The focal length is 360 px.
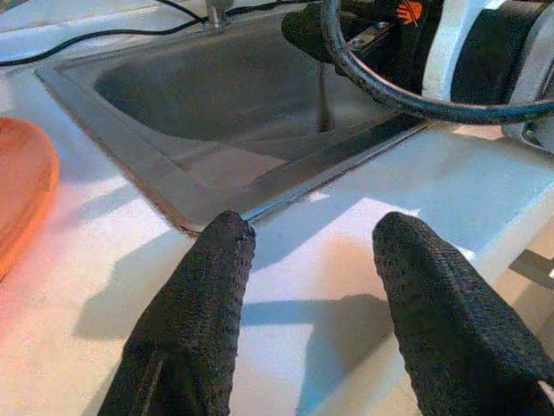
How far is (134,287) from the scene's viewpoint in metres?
0.13

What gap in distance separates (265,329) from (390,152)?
116mm

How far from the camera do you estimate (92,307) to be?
0.12m

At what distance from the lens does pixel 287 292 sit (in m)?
0.12

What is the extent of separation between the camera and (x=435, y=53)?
0.483 ft

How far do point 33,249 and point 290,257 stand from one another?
107 mm

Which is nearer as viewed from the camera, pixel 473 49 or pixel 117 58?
pixel 473 49

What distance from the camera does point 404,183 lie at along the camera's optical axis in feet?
0.53

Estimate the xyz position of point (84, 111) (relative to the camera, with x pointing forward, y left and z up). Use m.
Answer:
(0.284, 0.152, 0.076)

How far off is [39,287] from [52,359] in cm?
3.5

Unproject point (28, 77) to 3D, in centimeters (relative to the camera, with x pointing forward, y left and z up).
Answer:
(39.6, 27.4, 14.3)

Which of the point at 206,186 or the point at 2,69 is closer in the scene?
the point at 206,186

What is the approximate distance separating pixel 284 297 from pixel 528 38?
0.13 metres

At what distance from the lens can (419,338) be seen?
0.07 m

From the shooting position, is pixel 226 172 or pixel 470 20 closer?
pixel 470 20

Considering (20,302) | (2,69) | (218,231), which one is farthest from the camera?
(2,69)

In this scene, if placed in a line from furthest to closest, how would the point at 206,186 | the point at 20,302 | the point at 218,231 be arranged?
the point at 206,186 → the point at 20,302 → the point at 218,231

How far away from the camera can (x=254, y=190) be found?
162mm

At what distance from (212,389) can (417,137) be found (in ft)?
0.56

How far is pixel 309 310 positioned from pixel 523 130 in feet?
0.45

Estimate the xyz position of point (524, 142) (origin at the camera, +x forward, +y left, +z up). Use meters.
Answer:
(0.177, -0.123, 0.032)

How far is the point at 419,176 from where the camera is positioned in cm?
16.5

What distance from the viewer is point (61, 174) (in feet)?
0.67
